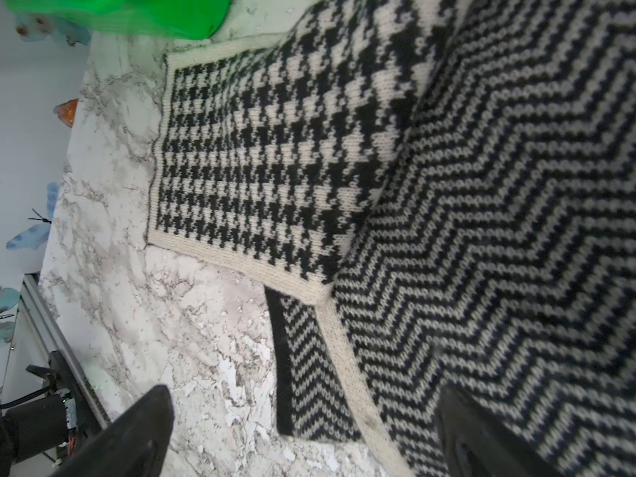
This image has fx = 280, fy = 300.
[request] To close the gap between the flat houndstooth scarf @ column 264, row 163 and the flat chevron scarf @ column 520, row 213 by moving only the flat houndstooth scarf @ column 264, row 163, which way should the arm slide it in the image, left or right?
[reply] Right
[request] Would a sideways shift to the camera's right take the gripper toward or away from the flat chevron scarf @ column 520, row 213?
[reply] Toward
